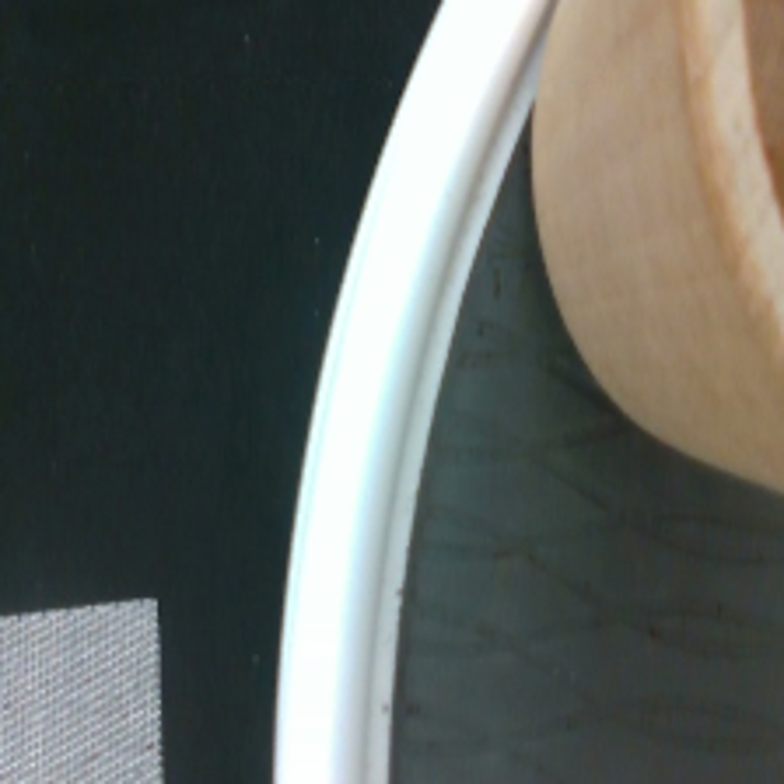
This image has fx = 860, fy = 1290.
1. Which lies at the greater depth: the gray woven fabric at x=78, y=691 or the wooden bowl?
gray woven fabric
